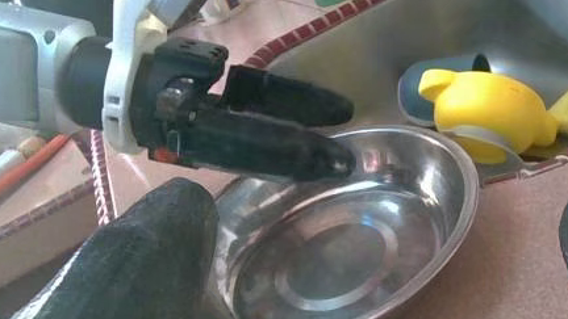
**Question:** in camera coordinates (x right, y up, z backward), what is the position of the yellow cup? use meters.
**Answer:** 0.130, 0.053, -0.473

